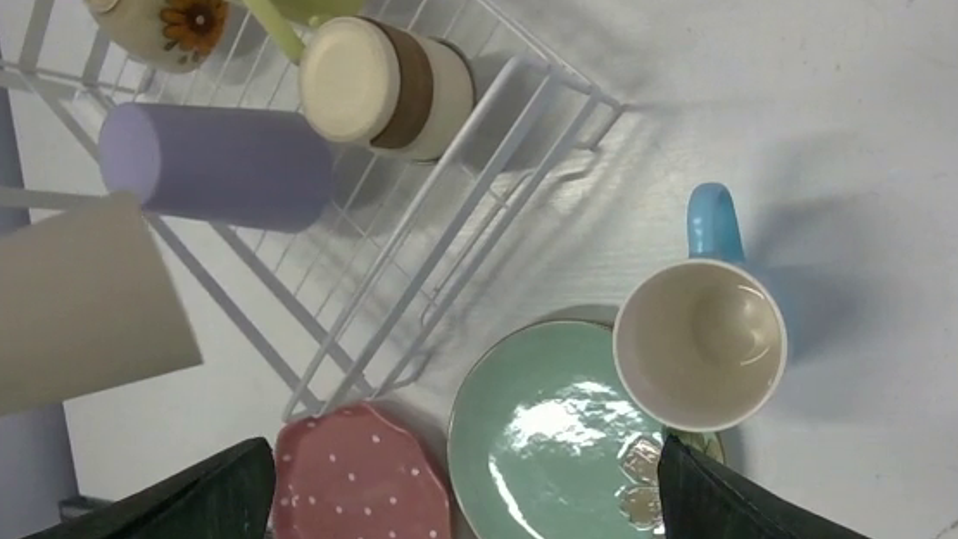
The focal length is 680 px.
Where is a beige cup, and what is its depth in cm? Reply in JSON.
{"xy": [382, 87], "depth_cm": 35.2}
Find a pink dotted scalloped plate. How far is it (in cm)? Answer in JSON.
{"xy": [363, 498], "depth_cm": 57.0}
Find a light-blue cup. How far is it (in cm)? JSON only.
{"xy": [701, 332], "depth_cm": 41.0}
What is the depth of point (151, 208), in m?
0.40
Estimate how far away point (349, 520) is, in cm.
58.0
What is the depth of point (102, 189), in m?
0.69
